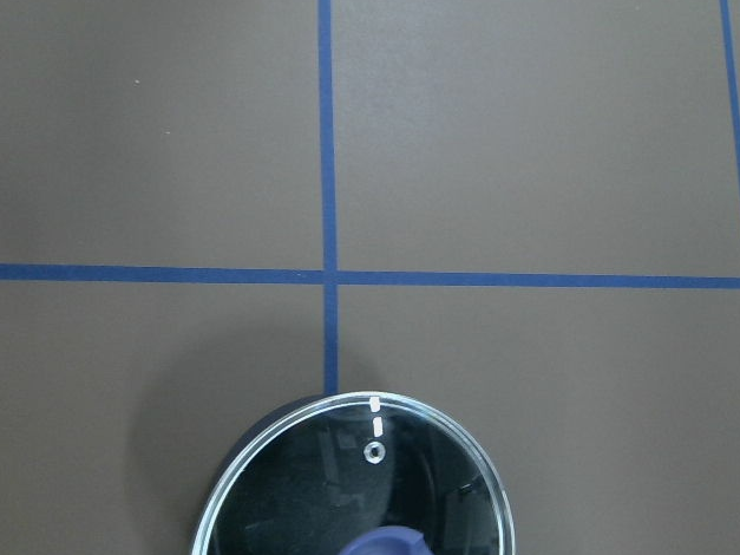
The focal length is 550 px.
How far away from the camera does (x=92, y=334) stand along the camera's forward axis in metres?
0.35

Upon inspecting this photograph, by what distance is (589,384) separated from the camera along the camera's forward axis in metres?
0.44

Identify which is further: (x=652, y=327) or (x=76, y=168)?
(x=652, y=327)

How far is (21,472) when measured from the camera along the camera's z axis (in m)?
0.33

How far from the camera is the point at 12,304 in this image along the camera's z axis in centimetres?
33.6

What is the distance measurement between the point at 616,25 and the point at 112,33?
0.42 metres

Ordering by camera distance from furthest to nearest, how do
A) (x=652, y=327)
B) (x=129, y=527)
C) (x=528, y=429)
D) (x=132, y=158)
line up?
1. (x=652, y=327)
2. (x=528, y=429)
3. (x=132, y=158)
4. (x=129, y=527)

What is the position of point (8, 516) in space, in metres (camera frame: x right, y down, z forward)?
(-0.215, 0.142, 0.322)

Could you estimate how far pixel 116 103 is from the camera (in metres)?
0.37

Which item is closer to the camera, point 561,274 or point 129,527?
point 129,527

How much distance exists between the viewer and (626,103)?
484mm

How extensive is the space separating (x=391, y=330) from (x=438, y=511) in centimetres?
12.8

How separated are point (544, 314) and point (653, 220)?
0.456 feet

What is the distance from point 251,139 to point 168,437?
8.24 inches

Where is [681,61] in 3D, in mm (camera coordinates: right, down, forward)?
(289, -200, 508)

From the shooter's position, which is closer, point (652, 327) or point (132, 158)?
point (132, 158)

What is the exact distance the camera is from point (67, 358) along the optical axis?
0.34m

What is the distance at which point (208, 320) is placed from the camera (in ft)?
1.20

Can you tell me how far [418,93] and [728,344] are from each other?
34.9 centimetres

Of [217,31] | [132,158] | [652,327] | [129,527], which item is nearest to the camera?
[129,527]

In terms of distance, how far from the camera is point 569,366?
0.44m

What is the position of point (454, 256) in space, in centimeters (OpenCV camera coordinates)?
(6.5, -1.6, 42.2)

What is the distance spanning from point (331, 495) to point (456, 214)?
0.22 metres
